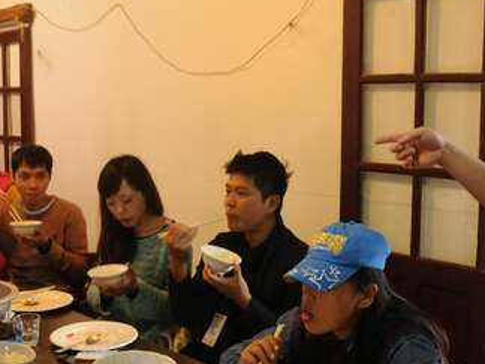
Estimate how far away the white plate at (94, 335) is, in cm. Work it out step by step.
Endpoints: (49, 335), (138, 335)
Real size ≈ 27.0 cm
Size in pixels = 138 - 49 = 89 px
Focal length ≈ 660 px
Depth = focal length * real size / size in pixels = 660 * 27.0 / 89 = 200.2 cm
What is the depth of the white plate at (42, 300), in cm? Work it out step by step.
Endpoints: (12, 300), (74, 300)
Real size ≈ 22.1 cm
Size in pixels = 74 - 12 = 62 px
Depth = focal length * real size / size in pixels = 660 * 22.1 / 62 = 235.3 cm
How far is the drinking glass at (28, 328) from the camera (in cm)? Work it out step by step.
Endpoints: (32, 313), (32, 347)
Real size ≈ 10.2 cm
Size in pixels = 347 - 313 = 34 px
Depth = focal length * real size / size in pixels = 660 * 10.2 / 34 = 198.0 cm
